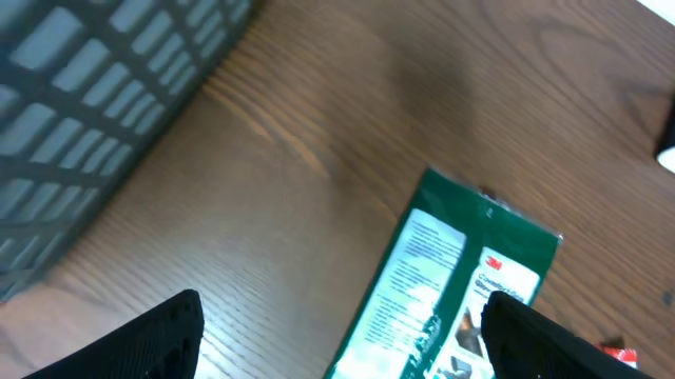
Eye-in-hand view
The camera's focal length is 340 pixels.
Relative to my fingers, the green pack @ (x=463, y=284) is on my right.
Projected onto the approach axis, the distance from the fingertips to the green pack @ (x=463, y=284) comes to 15.4 cm.
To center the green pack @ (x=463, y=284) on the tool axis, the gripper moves 10.4 cm to the right and 12.7 cm down.
